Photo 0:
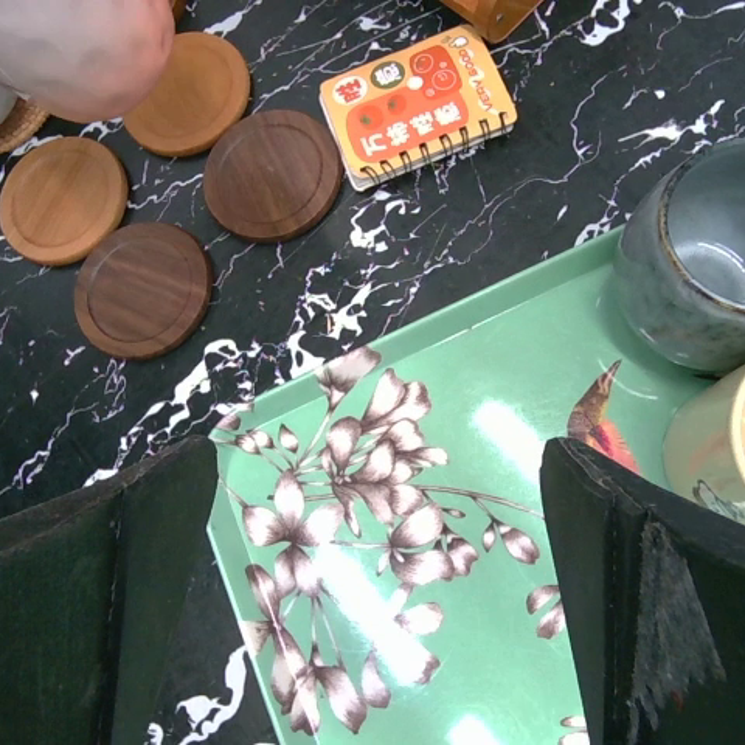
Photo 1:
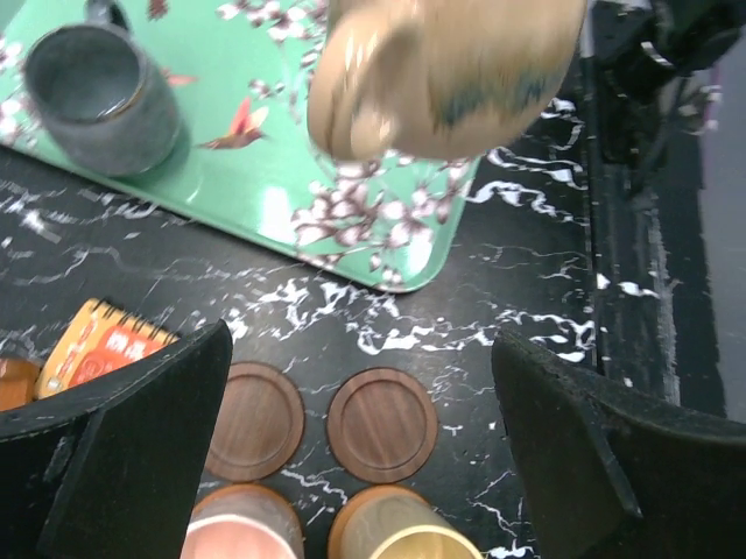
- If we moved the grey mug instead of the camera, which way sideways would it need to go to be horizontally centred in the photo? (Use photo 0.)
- Left
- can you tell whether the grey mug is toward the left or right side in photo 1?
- Left
